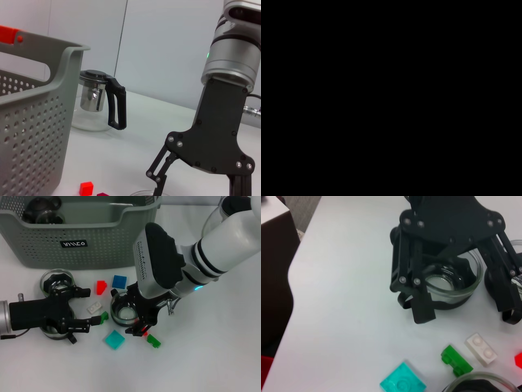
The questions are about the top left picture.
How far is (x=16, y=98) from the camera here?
0.622ft

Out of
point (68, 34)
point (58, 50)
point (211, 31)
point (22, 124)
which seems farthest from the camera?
point (211, 31)

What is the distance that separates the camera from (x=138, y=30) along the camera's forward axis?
904 mm

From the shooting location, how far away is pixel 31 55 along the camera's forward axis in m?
0.355

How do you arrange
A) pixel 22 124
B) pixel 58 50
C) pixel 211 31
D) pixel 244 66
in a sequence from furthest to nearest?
pixel 211 31
pixel 58 50
pixel 244 66
pixel 22 124

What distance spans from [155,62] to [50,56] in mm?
611

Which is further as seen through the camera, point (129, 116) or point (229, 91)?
point (129, 116)

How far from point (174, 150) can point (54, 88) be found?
0.143 metres

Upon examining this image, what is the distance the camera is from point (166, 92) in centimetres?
92.6

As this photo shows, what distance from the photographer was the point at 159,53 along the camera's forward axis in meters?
0.899

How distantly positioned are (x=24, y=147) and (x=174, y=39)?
73.6 centimetres

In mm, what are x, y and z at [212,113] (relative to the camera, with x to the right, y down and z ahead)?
(94, 15, 276)

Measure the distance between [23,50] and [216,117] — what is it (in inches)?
10.84

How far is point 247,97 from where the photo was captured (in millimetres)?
837

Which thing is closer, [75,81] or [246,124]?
[75,81]

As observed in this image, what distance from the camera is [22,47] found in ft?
1.173

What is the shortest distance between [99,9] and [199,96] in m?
0.449

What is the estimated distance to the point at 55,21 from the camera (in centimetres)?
61.6

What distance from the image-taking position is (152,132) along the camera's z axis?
610mm

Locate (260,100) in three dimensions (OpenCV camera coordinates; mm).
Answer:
(437, 1, 827)

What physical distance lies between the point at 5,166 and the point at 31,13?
425mm

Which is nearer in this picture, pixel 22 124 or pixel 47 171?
pixel 22 124

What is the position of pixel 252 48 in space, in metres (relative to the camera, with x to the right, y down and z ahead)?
(0.139, -0.057, 0.281)
